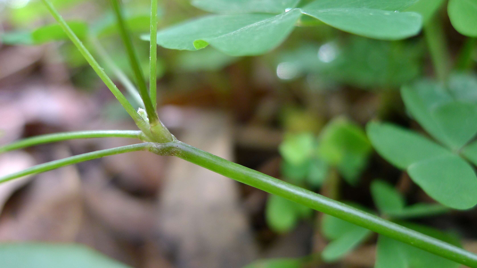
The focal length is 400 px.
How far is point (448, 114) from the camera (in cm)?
5.7
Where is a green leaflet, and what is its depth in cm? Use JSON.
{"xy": [399, 204], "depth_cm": 6.1}
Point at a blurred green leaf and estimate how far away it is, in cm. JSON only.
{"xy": [345, 148], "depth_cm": 7.4}
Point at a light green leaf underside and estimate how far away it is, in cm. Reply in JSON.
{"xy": [232, 33], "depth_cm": 4.1}
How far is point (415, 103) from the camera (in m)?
0.057
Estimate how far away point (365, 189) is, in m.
0.083
